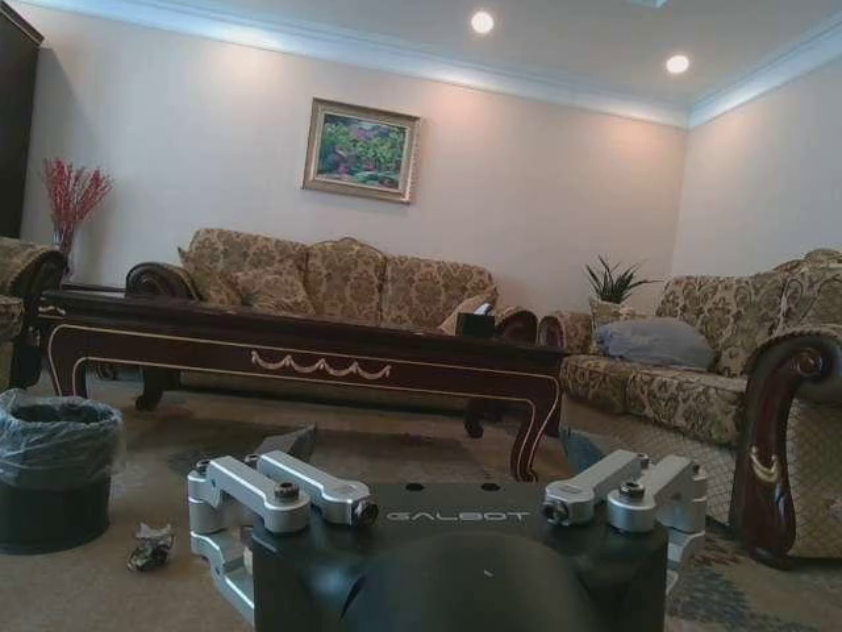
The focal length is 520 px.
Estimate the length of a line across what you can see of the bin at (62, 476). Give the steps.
True span ~ 33.1 cm
Edges: (62, 396), (62, 549)
Span in pixels = 549 - 396 = 153 px
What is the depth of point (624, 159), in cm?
386.2
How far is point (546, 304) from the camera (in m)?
3.753
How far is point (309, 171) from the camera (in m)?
3.508
